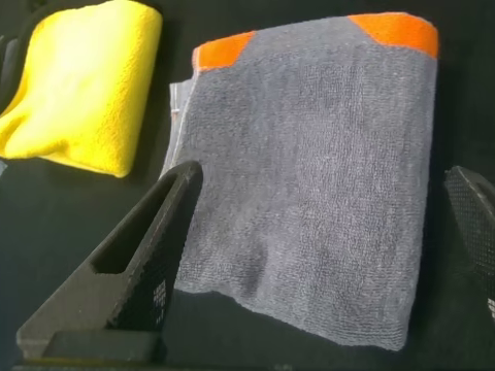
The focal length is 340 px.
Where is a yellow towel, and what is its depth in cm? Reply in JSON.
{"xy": [69, 122], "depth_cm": 27.5}
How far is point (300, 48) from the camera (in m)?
0.195
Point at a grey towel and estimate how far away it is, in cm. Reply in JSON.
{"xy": [301, 125], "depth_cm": 19.9}
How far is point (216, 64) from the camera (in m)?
0.222
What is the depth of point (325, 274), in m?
0.180
